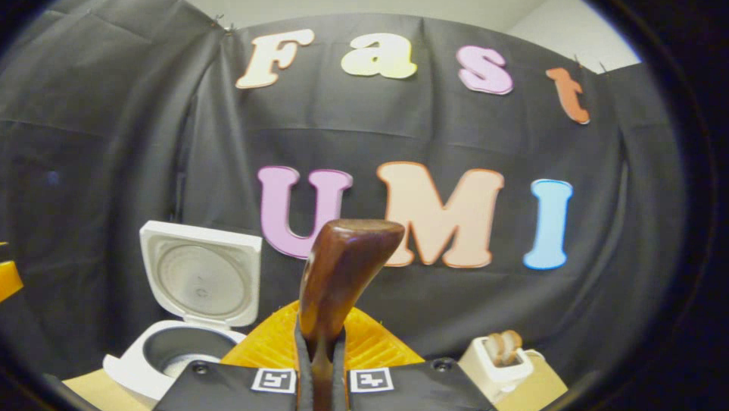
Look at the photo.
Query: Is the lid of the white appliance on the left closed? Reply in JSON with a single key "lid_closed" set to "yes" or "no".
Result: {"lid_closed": "no"}
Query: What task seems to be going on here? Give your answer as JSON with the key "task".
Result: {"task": "holding up a glossy brown wooden-looking object with the gripper, perhaps to use it with the open white cooker"}
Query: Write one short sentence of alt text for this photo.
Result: A gripper holds a glossy brown object in front of a black curtain with colourful letters, between an open white cooker and a small toaster.
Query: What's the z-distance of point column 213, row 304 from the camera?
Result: around 35.6 cm
